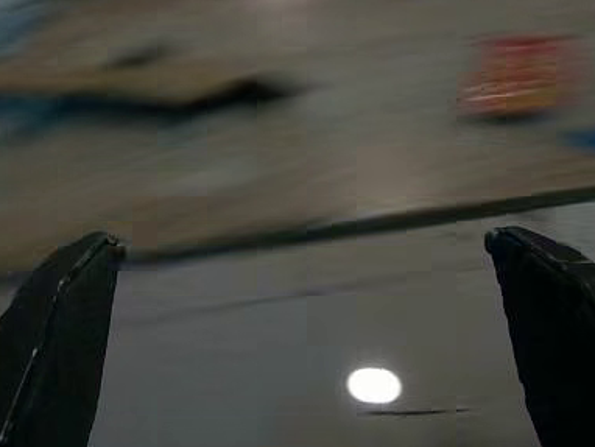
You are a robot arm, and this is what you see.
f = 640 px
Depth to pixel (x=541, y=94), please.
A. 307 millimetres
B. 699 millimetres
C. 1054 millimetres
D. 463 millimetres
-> A.
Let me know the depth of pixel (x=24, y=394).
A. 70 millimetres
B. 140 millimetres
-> A.
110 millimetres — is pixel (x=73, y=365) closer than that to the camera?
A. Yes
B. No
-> A.
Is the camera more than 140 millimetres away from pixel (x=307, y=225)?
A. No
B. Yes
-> B.
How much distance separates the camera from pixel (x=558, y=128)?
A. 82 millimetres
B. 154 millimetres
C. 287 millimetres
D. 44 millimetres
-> C.
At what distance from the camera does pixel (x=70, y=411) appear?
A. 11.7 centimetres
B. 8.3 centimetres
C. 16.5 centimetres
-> B.
